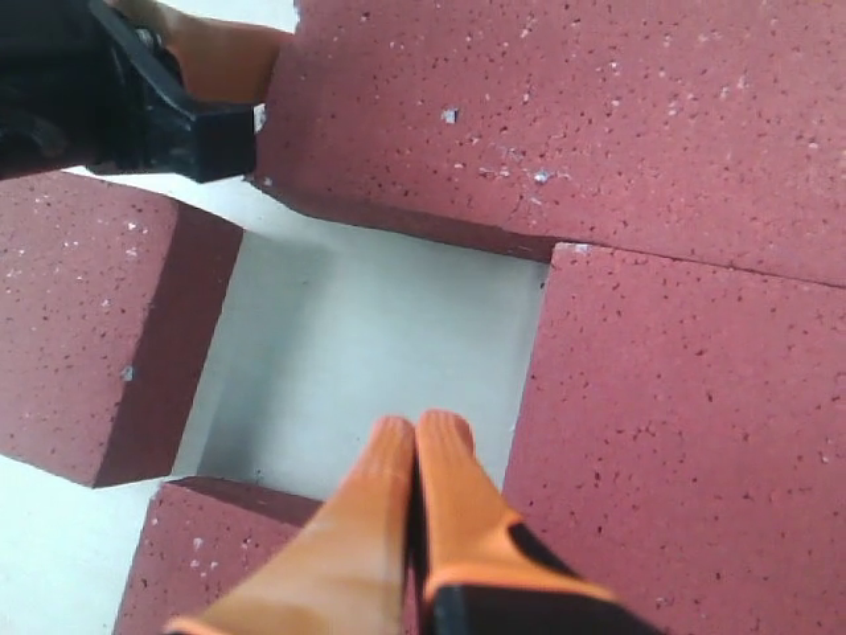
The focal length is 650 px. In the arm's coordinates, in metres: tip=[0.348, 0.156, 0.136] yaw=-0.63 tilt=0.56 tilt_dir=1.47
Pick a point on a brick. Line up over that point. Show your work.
Brick: pixel (115, 271)
Where the gripper would land: (507, 423)
Offset right in the picture ≈ -0.163 m
Offset up in the picture ≈ 0.056 m
Picture right, in the arm's axes = (cos(yaw), sin(yaw)) = (cos(-0.63), sin(-0.63)) = (0.808, -0.589)
Picture up, in the arm's axes = (-sin(yaw), cos(yaw)) = (0.589, 0.808)
Move = offset right * picture right + offset up * picture up = -0.163 * (0.808, -0.589) + 0.056 * (0.589, 0.808) = (-0.099, 0.141) m
Goal = tip + move = (0.348, 0.156) + (-0.099, 0.141) = (0.249, 0.297) m
Distance to move = sqrt((-0.099)^2 + 0.141^2) = 0.172 m
Lined up already (within 0.02 m)? 0.172 >= 0.02, so no
